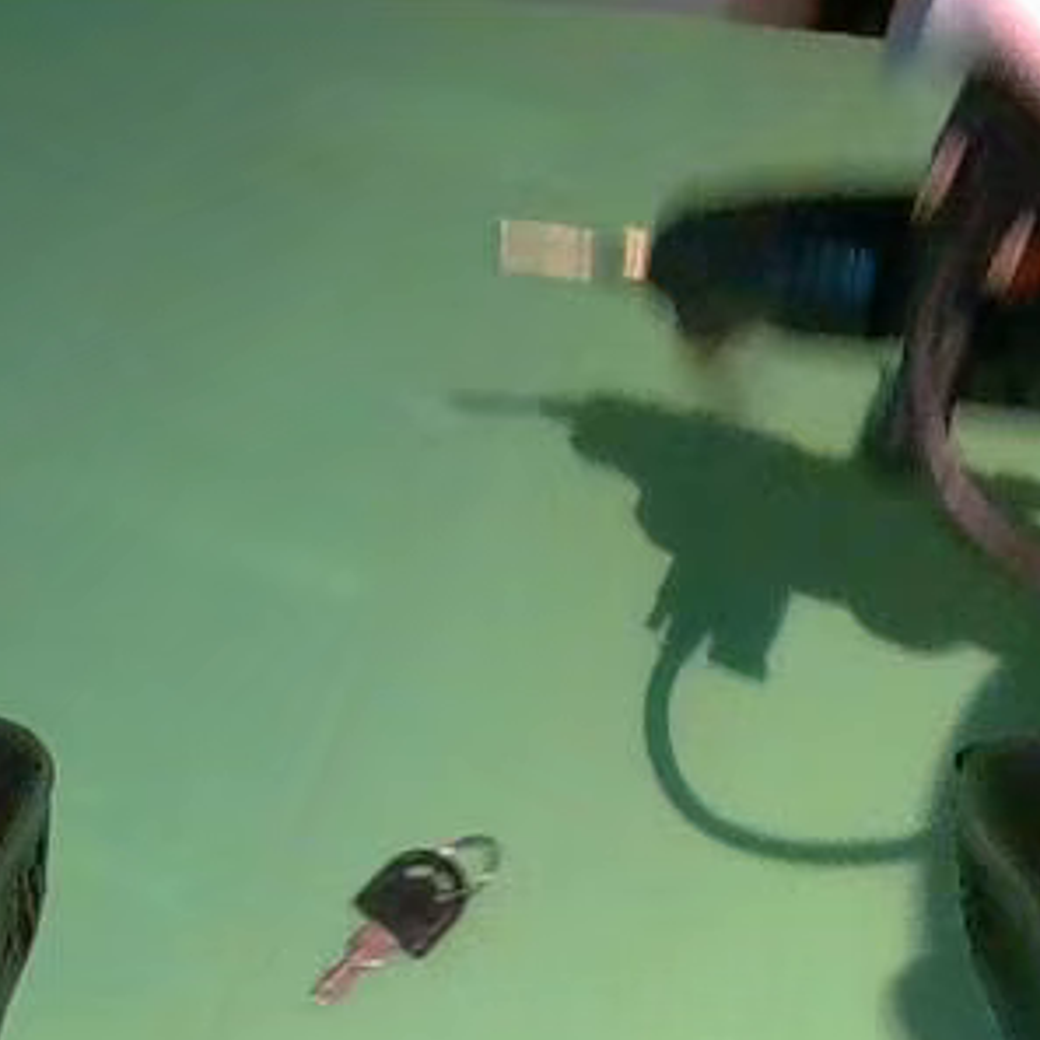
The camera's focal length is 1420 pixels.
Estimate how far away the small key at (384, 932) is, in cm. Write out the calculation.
Actual span ≈ 5.0 cm
Endpoints: (325, 1002), (466, 838)
Apparent span = √((466 − 325)² + (1002 − 838)²) = 216 px
Depth = focal length × actual span / apparent span = 1420 × 5.0 / 216 = 32.9 cm
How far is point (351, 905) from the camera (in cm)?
32.0
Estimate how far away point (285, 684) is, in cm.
35.5
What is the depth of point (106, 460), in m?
0.405
